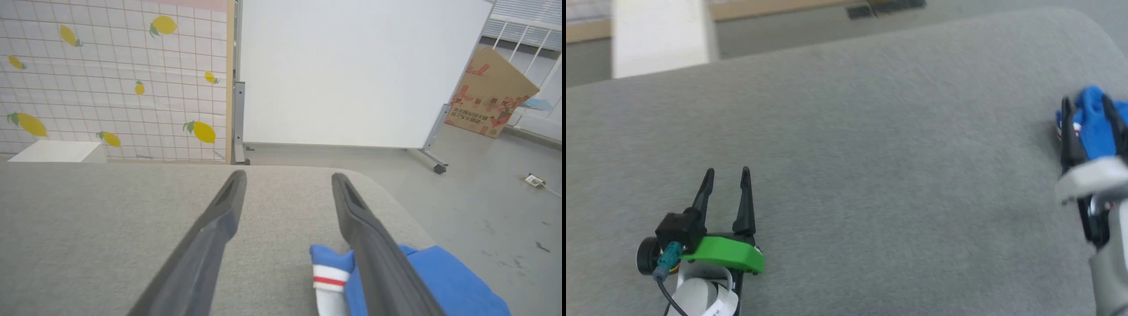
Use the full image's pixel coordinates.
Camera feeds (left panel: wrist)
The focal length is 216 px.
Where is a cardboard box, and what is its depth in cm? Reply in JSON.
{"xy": [492, 96], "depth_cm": 174.4}
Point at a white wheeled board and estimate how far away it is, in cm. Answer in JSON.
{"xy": [351, 75], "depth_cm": 95.5}
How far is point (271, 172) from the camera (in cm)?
38.6
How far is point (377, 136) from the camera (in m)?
1.15
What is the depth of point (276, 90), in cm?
93.5
